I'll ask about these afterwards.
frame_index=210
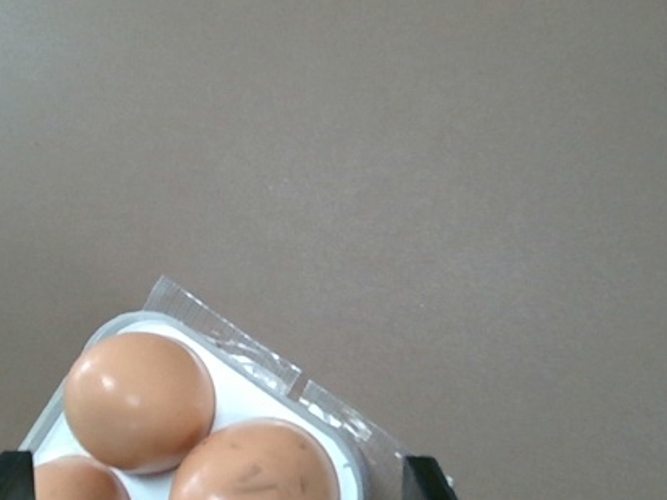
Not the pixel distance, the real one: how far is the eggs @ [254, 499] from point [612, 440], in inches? roughly 4.4 inches
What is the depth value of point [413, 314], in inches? roughly 8.7 inches
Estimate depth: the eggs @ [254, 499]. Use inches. roughly 6.2 inches
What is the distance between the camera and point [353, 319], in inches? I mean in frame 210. roughly 8.8 inches
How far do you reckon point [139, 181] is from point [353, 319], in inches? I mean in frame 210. roughly 4.2 inches
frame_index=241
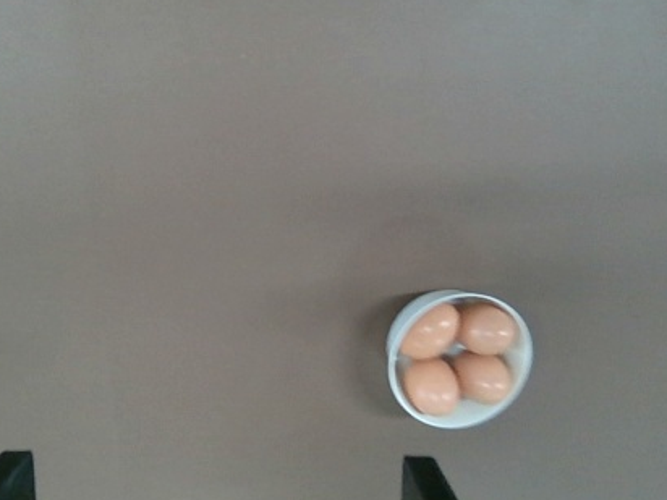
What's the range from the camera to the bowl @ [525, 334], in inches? roughly 20.6 inches
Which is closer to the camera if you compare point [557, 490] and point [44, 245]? point [44, 245]
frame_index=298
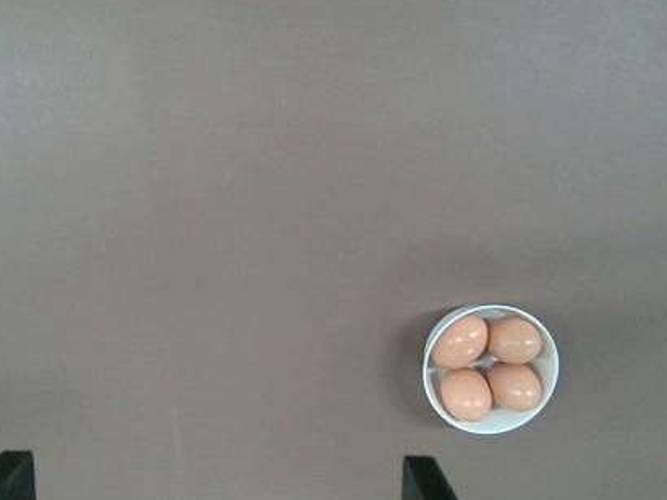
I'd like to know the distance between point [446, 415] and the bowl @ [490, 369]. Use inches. roughly 2.3 inches
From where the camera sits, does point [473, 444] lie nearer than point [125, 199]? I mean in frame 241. no
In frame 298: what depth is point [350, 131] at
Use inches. roughly 22.1 inches
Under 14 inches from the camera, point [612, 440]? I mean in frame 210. yes
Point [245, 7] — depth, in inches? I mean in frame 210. roughly 10.6 inches
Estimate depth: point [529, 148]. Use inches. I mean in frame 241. roughly 21.0 inches
